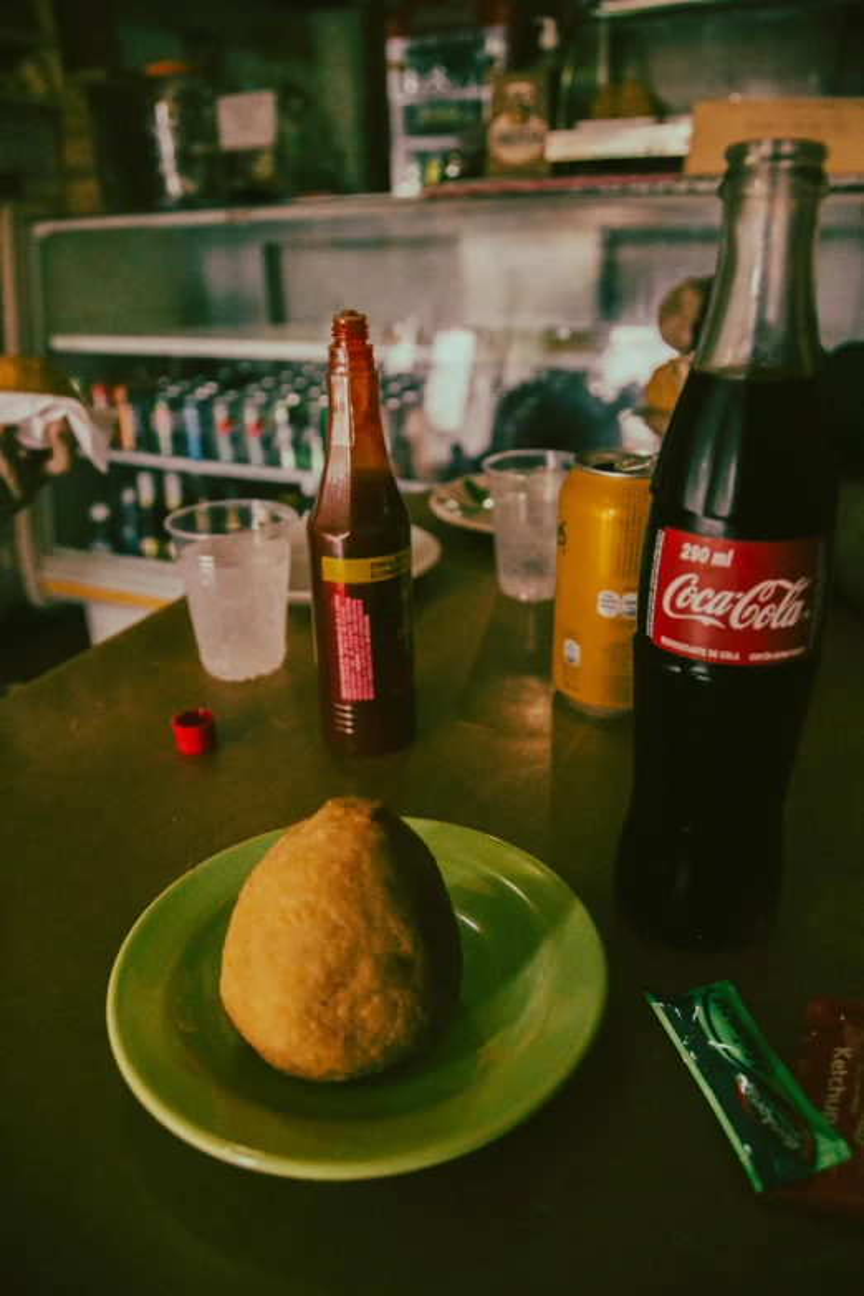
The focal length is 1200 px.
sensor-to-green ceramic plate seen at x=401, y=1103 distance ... 354 mm
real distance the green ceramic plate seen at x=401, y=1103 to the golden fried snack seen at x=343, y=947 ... 49 mm
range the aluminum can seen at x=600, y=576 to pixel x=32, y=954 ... 281 mm
